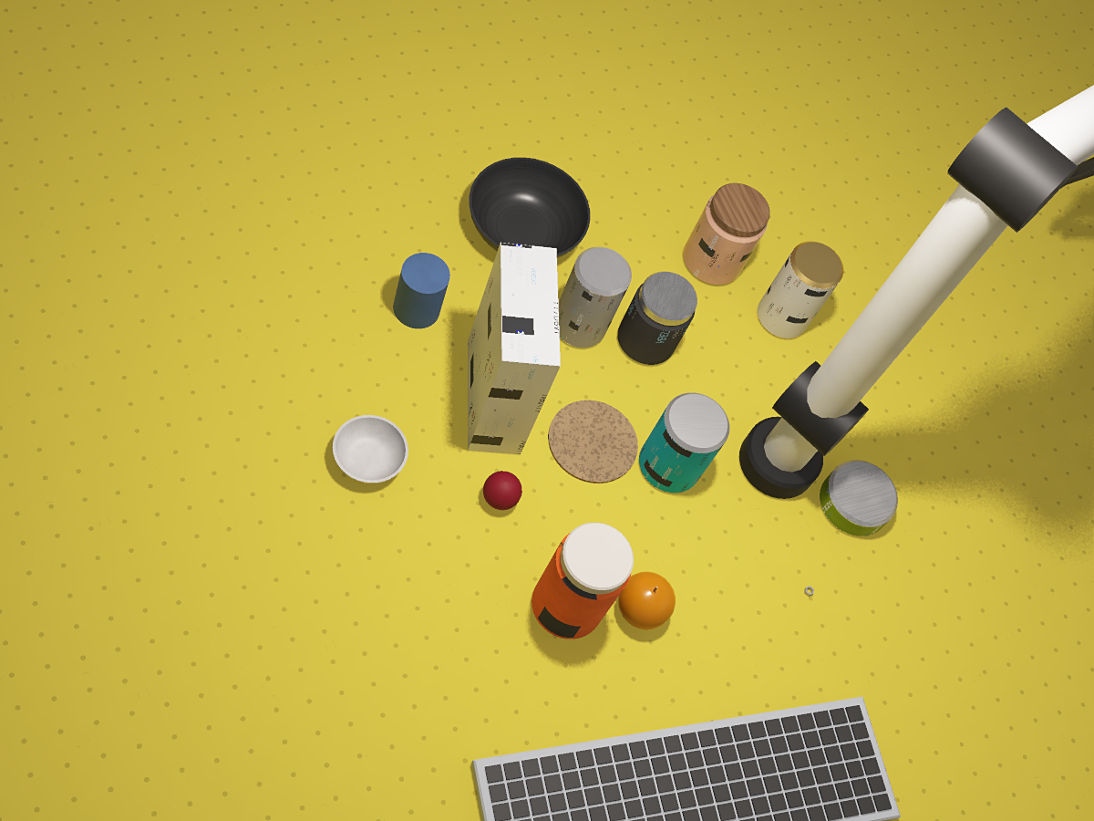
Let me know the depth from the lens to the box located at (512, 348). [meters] 1.44 metres
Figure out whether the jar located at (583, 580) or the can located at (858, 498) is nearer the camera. The jar
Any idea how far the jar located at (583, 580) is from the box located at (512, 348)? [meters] 0.24 metres
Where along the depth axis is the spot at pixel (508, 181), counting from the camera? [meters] 1.76 metres
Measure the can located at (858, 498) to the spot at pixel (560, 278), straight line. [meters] 0.44 metres
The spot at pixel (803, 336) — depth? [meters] 1.78 metres
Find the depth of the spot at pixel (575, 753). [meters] 1.45 metres
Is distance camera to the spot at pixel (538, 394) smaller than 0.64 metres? No
